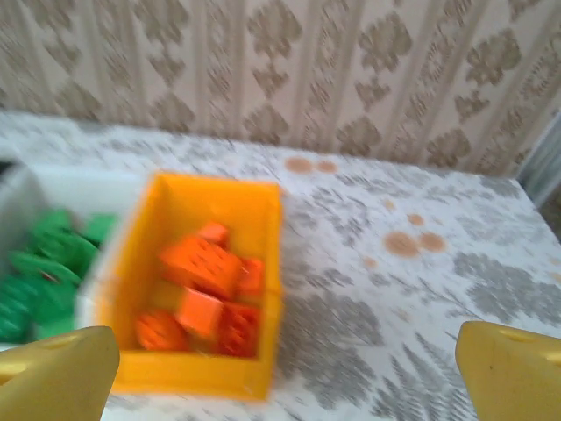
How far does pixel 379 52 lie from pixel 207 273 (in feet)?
1.154

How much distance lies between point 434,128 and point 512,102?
0.105 metres

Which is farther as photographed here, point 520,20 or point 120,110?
point 120,110

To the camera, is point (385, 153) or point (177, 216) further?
point (385, 153)

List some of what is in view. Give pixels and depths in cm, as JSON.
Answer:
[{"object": "orange-yellow bin", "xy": [210, 189], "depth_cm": 32.0}, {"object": "orange legos", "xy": [206, 267], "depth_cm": 29.0}, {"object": "green legos", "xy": [44, 274], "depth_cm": 28.4}]

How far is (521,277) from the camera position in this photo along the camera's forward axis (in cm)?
38.0

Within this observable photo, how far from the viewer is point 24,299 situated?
0.274 m

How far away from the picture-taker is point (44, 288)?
0.905 feet

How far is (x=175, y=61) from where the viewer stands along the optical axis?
1.508 feet

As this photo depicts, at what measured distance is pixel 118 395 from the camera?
253 mm

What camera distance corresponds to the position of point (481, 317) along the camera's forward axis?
1.104 ft

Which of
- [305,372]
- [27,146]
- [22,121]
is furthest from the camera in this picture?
[22,121]

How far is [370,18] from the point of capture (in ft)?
1.355

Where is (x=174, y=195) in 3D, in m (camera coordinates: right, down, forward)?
(-0.102, -0.014, 0.323)

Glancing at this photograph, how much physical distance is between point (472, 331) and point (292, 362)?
0.224 metres

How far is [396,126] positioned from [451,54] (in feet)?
0.377

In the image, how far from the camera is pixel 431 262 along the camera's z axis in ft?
1.256

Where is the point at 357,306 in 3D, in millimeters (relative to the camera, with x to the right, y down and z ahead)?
(72, 93, 331)
